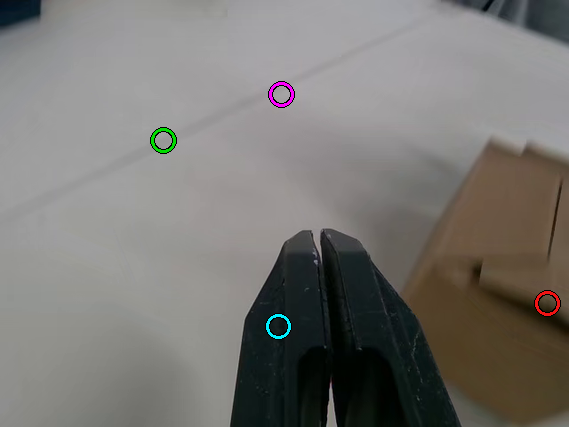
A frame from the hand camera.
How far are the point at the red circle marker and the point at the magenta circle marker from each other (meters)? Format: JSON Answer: {"result_m": 0.265}
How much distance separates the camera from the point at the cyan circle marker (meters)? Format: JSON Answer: {"result_m": 0.062}
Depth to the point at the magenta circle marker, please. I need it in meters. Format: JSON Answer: {"result_m": 0.317}
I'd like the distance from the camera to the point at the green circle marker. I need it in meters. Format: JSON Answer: {"result_m": 0.260}
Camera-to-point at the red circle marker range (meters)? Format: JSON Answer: {"result_m": 0.100}
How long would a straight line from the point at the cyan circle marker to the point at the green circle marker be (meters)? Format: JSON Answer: {"result_m": 0.229}
